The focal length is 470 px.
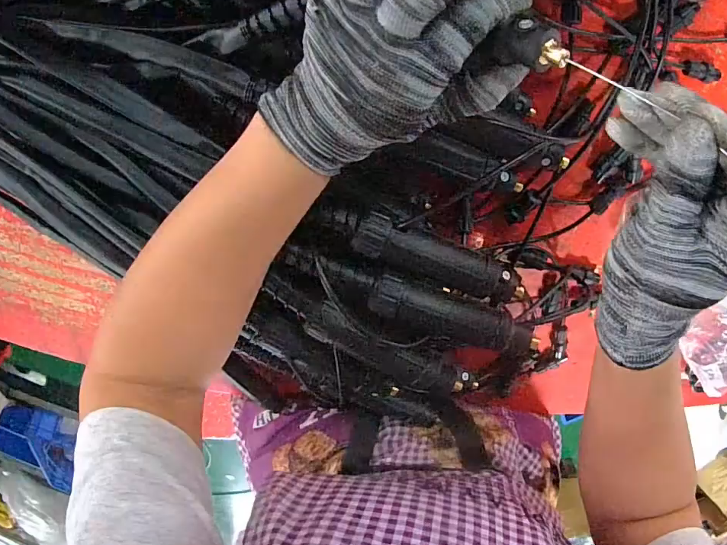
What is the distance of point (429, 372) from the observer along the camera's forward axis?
0.333 meters

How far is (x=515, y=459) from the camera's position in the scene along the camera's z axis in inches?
16.69

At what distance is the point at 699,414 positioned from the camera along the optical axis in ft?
3.530

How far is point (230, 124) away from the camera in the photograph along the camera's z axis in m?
0.275

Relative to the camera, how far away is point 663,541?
22.7 centimetres

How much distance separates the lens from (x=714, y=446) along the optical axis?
1.086 meters

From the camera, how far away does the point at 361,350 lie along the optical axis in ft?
1.050

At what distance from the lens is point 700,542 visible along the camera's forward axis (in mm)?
213

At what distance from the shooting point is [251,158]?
232 mm
